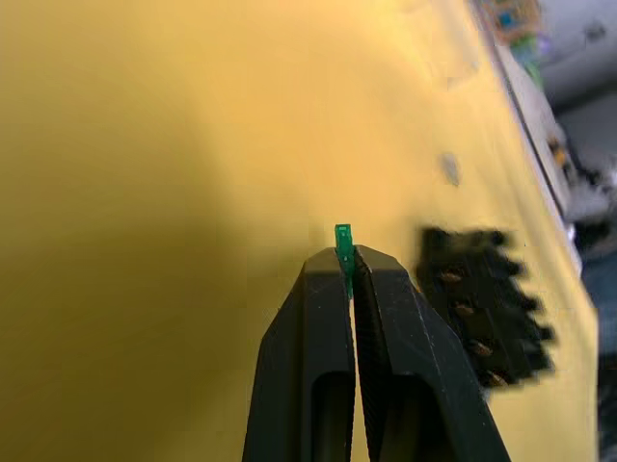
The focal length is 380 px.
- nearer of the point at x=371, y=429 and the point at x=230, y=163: The point at x=371, y=429.
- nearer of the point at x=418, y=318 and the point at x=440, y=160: The point at x=418, y=318.
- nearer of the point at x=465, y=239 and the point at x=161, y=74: The point at x=161, y=74.
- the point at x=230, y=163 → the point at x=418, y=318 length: 2.9 inches.
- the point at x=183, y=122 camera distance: 4.3 inches.
